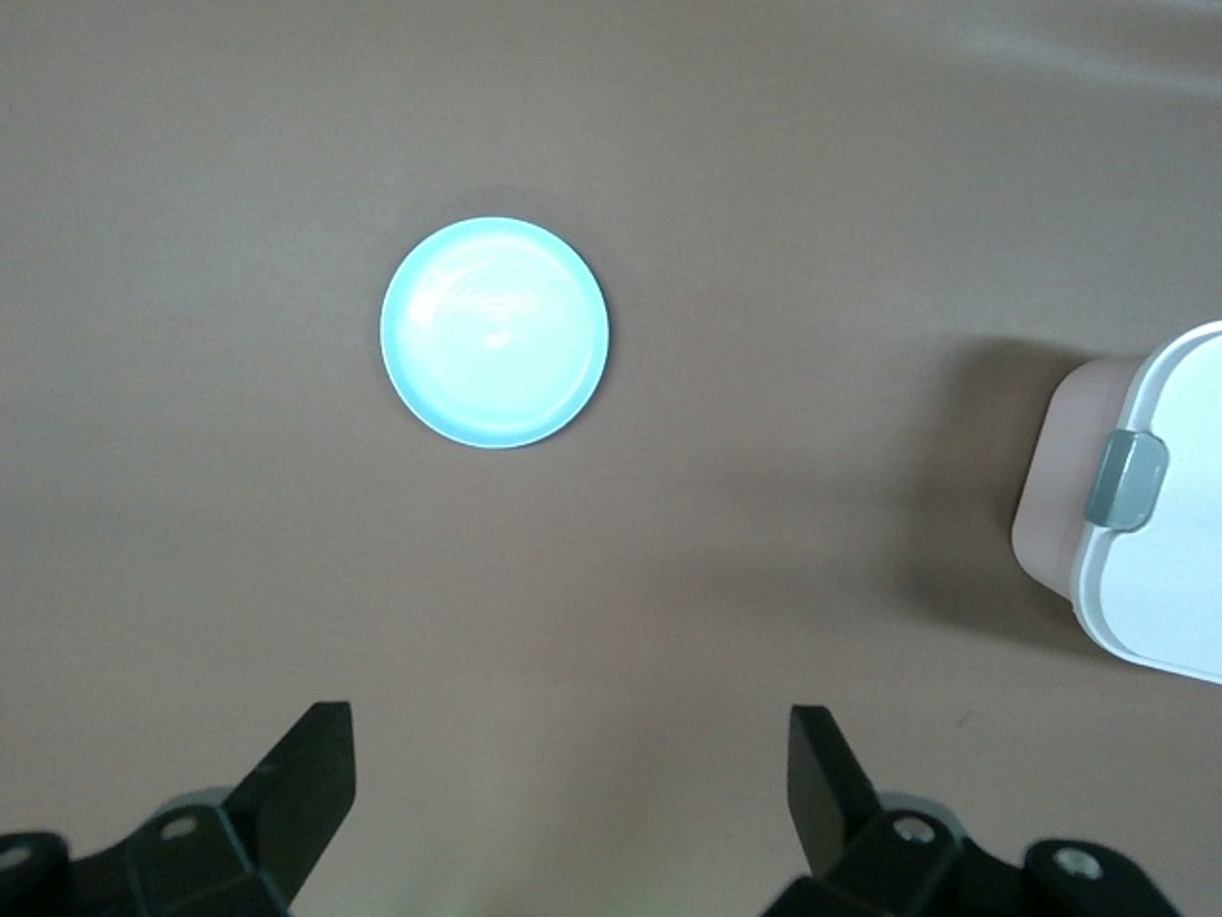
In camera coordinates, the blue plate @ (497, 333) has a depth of 60.9 centimetres.
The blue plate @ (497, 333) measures 18.4 centimetres across.
